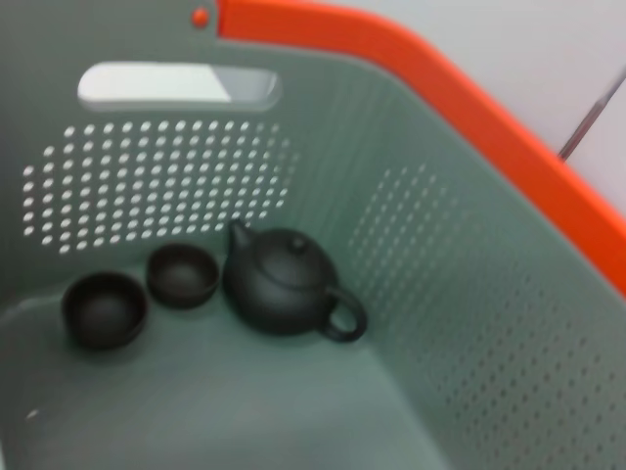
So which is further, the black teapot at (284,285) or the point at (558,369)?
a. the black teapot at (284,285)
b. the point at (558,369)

a

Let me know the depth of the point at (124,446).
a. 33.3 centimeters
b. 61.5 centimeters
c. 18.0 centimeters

a

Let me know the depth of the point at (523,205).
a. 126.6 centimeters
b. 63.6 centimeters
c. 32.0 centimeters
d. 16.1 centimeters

c

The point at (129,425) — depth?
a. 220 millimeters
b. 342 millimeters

b

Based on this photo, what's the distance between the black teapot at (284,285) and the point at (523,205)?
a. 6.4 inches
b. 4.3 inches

a

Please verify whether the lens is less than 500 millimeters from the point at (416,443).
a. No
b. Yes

b

